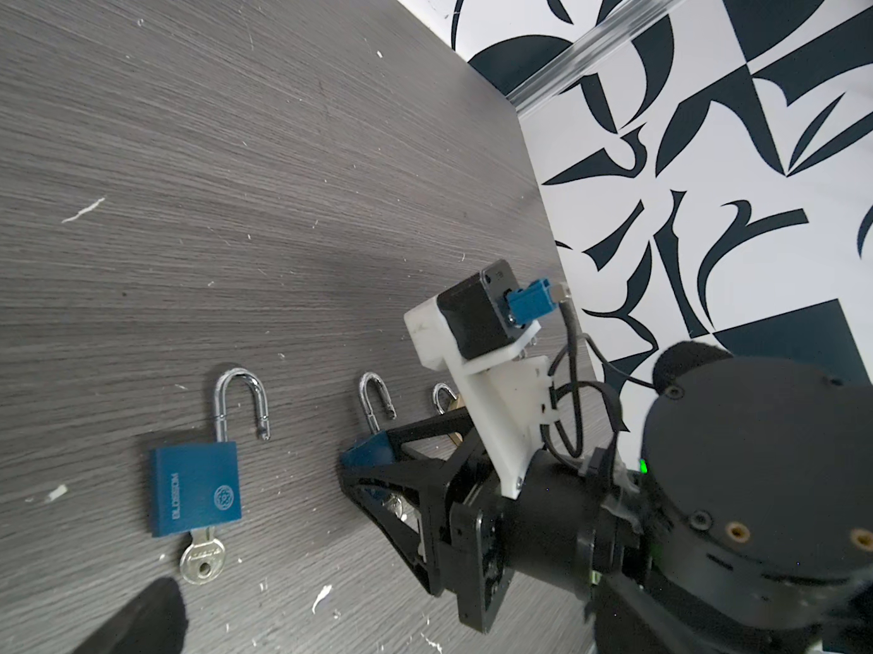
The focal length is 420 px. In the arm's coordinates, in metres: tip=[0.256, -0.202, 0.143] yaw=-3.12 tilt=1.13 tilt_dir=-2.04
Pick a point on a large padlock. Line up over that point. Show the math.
Large padlock: at (194, 471)
Going straight down, the gripper lands at: (159, 598)
Gap right in the image ~ -0.001 m
Gap up in the image ~ 0.047 m
Image right, in the arm's axes = (cos(yaw), sin(yaw)) = (cos(-3.12), sin(-3.12)) = (-1.000, -0.022)
Image up, in the arm's axes = (-sin(yaw), cos(yaw)) = (0.022, -1.000)
Move = gap right * image right + gap up * image up = -0.001 * (-1.000, -0.022) + 0.047 * (0.022, -1.000) = (0.002, -0.047) m
New position = tip + move = (0.256, -0.202) + (0.002, -0.047) = (0.258, -0.249) m
Distance to move = sqrt(0.002**2 + (-0.047)**2) = 0.047 m
Already lined up (within 0.02 m)? 0.047 >= 0.02, so no
